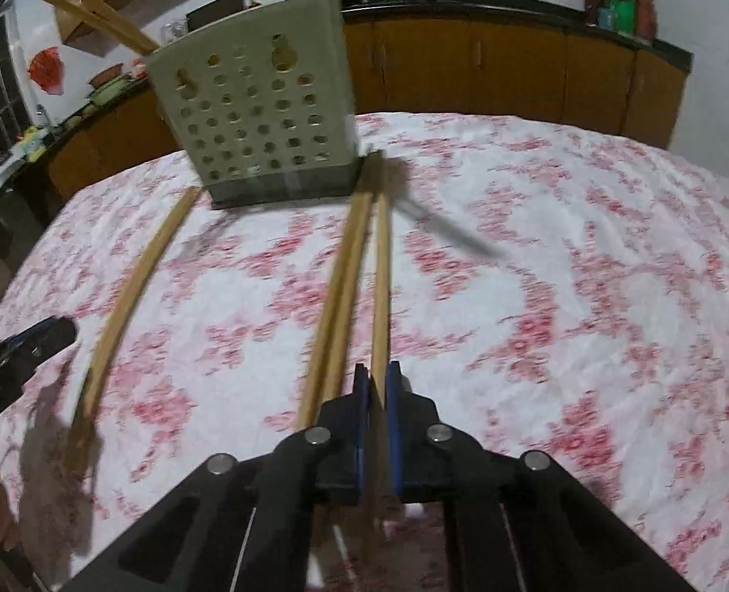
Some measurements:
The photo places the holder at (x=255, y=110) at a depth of 17.0 cm.
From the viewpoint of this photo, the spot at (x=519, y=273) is 15.6 cm away.
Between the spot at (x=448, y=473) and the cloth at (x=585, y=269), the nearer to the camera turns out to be the spot at (x=448, y=473).
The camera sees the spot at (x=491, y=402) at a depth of 11.7 cm.
